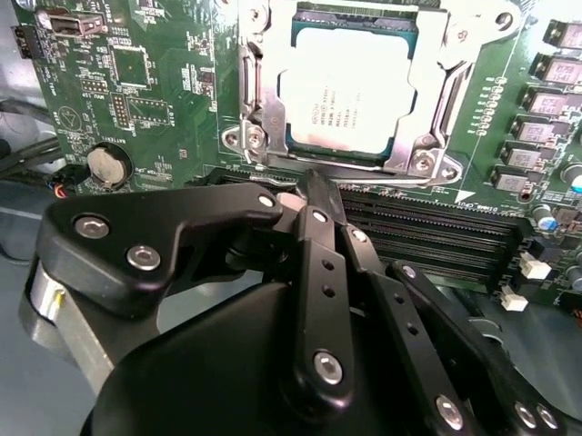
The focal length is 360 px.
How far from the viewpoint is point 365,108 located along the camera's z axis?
0.442ft

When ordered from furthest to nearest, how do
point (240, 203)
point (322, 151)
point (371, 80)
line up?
point (322, 151) → point (371, 80) → point (240, 203)

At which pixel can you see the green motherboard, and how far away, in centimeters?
(137,82), 15.8 centimeters

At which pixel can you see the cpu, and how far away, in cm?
[350, 90], 13.2 cm

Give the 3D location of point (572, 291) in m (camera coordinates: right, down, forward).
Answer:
(0.133, 0.036, 0.168)

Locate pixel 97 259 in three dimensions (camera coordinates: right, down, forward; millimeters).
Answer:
(-37, 8, 68)

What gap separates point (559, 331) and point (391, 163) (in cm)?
11.5

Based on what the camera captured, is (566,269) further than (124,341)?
Yes

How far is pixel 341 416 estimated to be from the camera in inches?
2.56

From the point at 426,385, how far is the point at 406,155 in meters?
0.09

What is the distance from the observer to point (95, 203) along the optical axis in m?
0.08

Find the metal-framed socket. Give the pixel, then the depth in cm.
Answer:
(436, 118), 13.4 cm

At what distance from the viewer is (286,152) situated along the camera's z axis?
0.15 metres

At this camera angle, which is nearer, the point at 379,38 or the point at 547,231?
the point at 379,38

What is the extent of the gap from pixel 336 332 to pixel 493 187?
0.11 metres

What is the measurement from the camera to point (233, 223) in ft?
0.34

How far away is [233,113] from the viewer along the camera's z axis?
15.6cm

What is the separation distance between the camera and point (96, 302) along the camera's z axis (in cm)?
7.0

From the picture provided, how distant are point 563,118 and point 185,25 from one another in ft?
0.47

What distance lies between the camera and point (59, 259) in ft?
0.23
